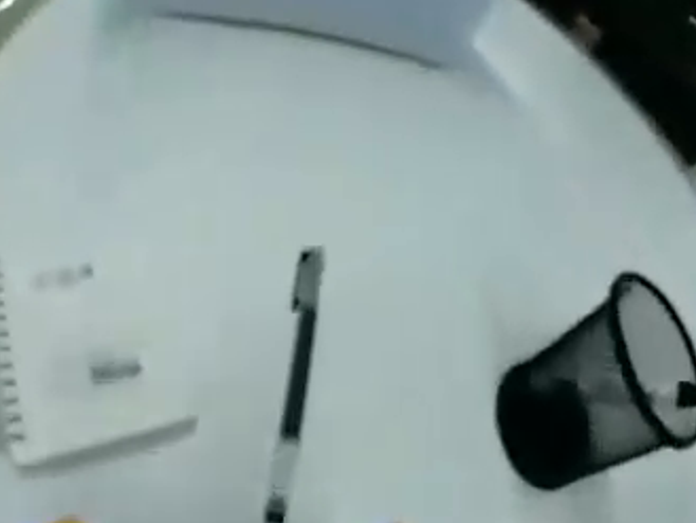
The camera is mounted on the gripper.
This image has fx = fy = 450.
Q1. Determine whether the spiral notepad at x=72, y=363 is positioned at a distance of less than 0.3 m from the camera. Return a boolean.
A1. True

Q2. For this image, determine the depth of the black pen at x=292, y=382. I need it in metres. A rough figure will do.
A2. 0.20 m.

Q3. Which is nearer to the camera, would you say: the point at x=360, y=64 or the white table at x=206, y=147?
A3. The white table at x=206, y=147.

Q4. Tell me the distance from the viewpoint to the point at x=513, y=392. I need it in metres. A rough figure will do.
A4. 0.23 m.

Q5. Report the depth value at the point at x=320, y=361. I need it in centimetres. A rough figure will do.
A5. 22 cm.

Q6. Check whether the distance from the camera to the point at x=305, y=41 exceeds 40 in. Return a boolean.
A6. False

